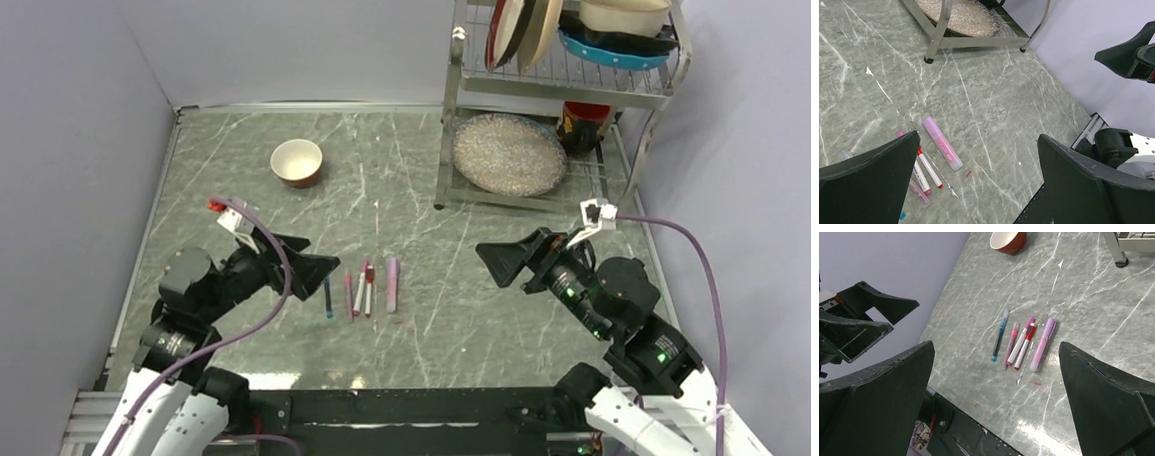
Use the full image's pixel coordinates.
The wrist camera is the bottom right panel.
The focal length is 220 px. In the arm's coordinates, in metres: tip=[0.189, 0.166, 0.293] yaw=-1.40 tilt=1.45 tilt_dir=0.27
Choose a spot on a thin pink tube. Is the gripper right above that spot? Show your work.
Thin pink tube: pixel (1010, 345)
Where the gripper would land: (1118, 406)
Gap right in the picture ≈ -0.203 m
Gap up in the picture ≈ 0.159 m
Picture right, in the arm's axes = (cos(yaw), sin(yaw)) = (cos(-1.40), sin(-1.40)) = (0.170, -0.985)
Picture up, in the arm's axes = (-sin(yaw), cos(yaw)) = (0.985, 0.170)
Move = gap right · picture right + gap up · picture up = -0.203 · (0.170, -0.985) + 0.159 · (0.985, 0.170) = (0.122, 0.227) m
Target = tip + move = (0.189, 0.166) + (0.122, 0.227) = (0.311, 0.393) m
Length of the move = √(0.122² + 0.227²) = 0.258 m
Lined up (within 0.02 m)? 0.258 ≥ 0.02, so no
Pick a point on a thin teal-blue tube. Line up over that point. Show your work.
Thin teal-blue tube: pixel (1000, 335)
Where the gripper would land: (1118, 406)
Gap right in the picture ≈ -0.235 m
Gap up in the picture ≈ 0.195 m
Picture right, in the arm's axes = (cos(yaw), sin(yaw)) = (cos(-1.40), sin(-1.40)) = (0.170, -0.985)
Picture up, in the arm's axes = (-sin(yaw), cos(yaw)) = (0.985, 0.170)
Move = gap right · picture right + gap up · picture up = -0.235 · (0.170, -0.985) + 0.195 · (0.985, 0.170) = (0.152, 0.265) m
Target = tip + move = (0.189, 0.166) + (0.152, 0.265) = (0.341, 0.431) m
Length of the move = √(0.152² + 0.265²) = 0.305 m
Lined up to begin with (within 0.02 m)? 0.305 ≥ 0.02, so no
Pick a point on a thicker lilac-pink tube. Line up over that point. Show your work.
Thicker lilac-pink tube: pixel (1042, 344)
Where the gripper would land: (1118, 406)
Gap right in the picture ≈ -0.110 m
Gap up in the picture ≈ 0.131 m
Picture right, in the arm's axes = (cos(yaw), sin(yaw)) = (cos(-1.40), sin(-1.40)) = (0.170, -0.985)
Picture up, in the arm's axes = (-sin(yaw), cos(yaw)) = (0.985, 0.170)
Move = gap right · picture right + gap up · picture up = -0.110 · (0.170, -0.985) + 0.131 · (0.985, 0.170) = (0.110, 0.131) m
Target = tip + move = (0.189, 0.166) + (0.110, 0.131) = (0.299, 0.297) m
Length of the move = √(0.110² + 0.131²) = 0.171 m
Lined up to begin with (within 0.02 m)? 0.171 ≥ 0.02, so no
